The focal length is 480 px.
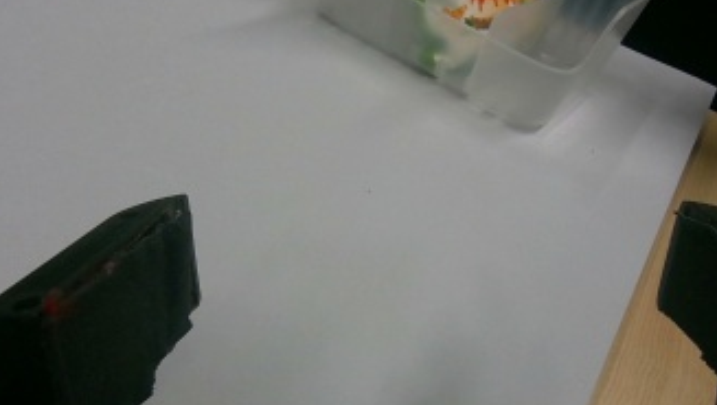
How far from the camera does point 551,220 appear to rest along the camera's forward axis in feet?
0.863

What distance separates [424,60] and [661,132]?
0.651 feet

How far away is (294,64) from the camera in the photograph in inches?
13.25

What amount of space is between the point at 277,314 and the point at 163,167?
0.102 m

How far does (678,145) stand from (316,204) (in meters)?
0.294

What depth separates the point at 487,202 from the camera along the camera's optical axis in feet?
0.870

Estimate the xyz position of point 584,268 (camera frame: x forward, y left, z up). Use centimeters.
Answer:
(24.0, -11.7, -3.4)

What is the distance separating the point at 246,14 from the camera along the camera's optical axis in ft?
1.243

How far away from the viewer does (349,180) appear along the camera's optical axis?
0.258 metres

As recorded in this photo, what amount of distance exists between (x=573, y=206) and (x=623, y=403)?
0.364 ft

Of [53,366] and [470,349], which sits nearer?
[53,366]

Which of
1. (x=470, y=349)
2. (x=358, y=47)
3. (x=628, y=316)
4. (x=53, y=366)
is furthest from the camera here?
(x=358, y=47)

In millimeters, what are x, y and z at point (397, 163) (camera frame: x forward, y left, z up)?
(276, -23, 23)

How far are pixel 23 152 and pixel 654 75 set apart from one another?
50.6 cm

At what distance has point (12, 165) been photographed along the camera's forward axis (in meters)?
0.225

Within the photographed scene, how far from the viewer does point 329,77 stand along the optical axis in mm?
332

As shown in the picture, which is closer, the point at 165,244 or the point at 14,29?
the point at 165,244

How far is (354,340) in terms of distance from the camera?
0.190m

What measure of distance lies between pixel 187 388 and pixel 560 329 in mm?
156

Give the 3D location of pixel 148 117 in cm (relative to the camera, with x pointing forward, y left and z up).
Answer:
(26.7, 11.5, 4.7)

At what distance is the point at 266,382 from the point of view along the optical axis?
0.566 ft

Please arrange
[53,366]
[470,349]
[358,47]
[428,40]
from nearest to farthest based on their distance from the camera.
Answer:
1. [53,366]
2. [470,349]
3. [428,40]
4. [358,47]

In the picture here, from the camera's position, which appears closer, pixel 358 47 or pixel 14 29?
pixel 14 29
